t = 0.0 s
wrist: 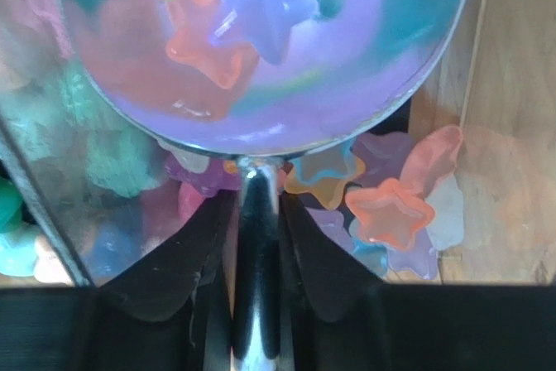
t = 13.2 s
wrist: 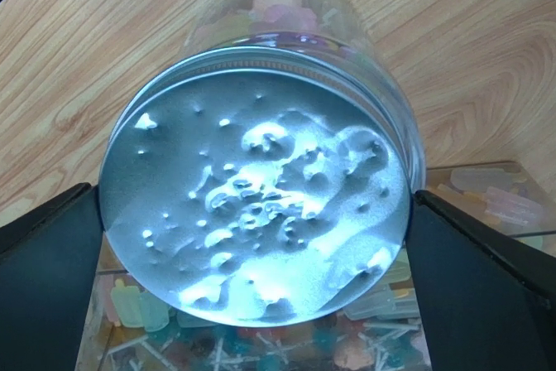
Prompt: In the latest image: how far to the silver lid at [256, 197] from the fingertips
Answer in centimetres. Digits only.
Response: 1.7

